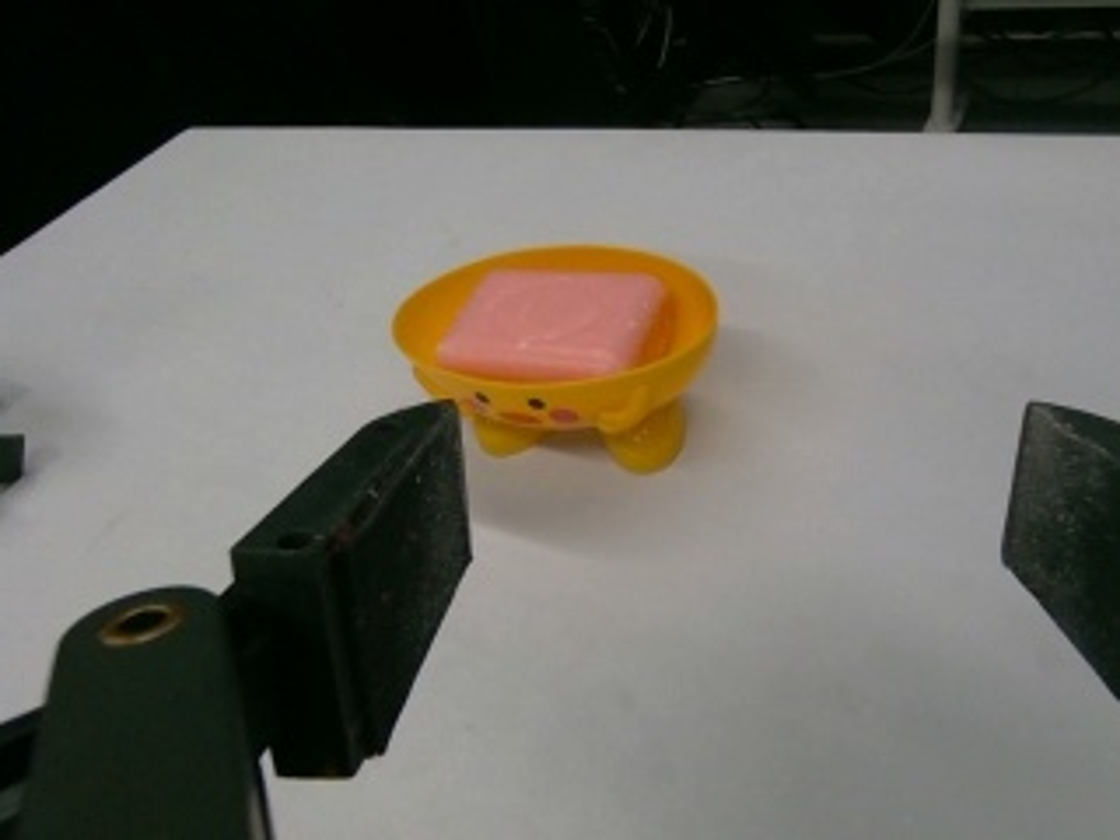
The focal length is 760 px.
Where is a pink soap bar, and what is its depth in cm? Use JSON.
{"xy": [547, 323], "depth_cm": 26.8}
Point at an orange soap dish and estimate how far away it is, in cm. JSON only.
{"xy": [621, 404], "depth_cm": 25.0}
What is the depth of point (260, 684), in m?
0.064
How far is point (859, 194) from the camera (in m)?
0.377
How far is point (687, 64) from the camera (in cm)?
189.1
